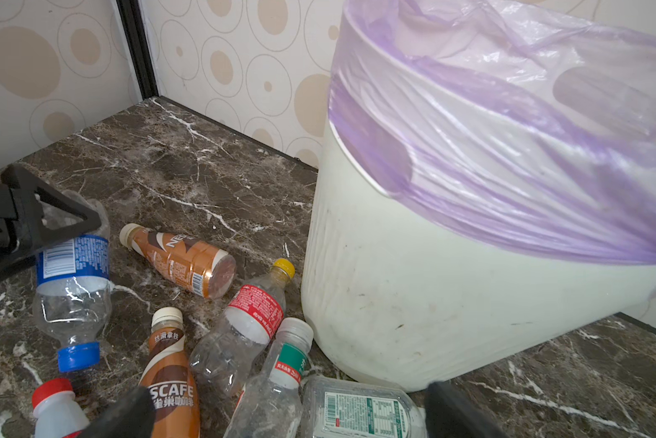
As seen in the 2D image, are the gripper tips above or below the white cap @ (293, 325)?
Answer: below
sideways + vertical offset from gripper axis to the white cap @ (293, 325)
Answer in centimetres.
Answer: right 0.8 centimetres; down 13.2 centimetres
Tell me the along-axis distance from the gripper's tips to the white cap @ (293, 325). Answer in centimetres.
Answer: approx. 17.4 centimetres
